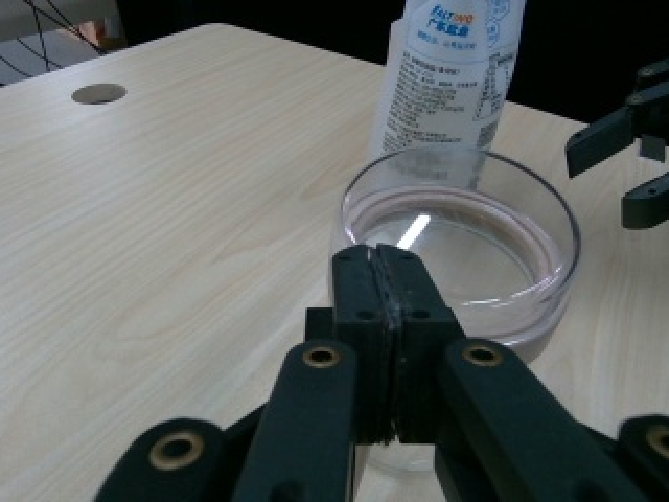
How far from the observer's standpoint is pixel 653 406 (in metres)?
0.218

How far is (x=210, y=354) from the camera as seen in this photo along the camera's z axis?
228 millimetres

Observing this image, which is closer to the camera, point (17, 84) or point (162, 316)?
point (162, 316)

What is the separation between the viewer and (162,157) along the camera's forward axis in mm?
358

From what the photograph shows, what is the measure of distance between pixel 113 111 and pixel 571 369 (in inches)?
16.29

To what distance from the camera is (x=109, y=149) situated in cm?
36.3

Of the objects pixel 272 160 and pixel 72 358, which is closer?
pixel 72 358

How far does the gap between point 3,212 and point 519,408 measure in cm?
34.3

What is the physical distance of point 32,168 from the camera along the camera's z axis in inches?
13.27

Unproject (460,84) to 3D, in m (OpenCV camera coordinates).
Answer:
(0.063, -0.082, 0.224)

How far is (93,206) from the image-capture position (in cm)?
30.8

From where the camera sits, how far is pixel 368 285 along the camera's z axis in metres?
0.093

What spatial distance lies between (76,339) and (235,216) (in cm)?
12.3

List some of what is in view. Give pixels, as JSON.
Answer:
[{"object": "clear glass jar", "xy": [463, 229]}]

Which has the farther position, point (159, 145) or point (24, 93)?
point (24, 93)

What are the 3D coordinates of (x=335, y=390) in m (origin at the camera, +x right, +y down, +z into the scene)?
(0.000, 0.020, 0.065)

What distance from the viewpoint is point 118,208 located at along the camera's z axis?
309 millimetres

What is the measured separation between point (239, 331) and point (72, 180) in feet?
0.626
